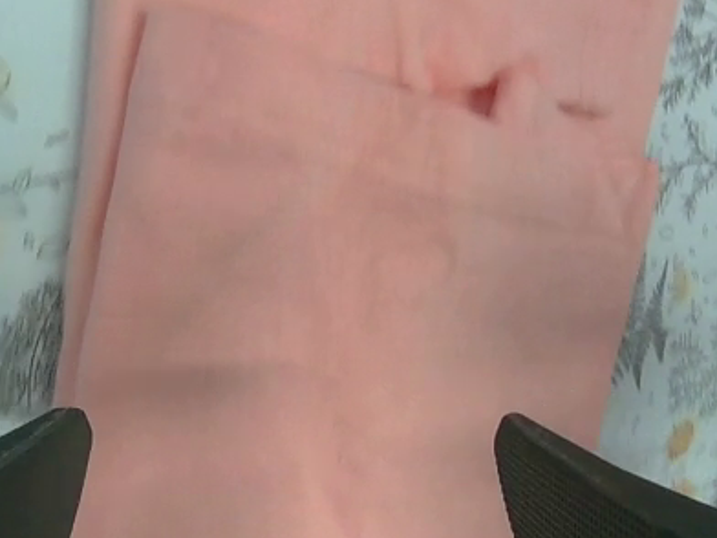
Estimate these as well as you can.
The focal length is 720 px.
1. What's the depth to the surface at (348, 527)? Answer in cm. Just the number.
23.3
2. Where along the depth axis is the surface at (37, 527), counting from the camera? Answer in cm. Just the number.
11.3
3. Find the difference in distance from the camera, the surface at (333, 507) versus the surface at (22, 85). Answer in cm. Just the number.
5.2
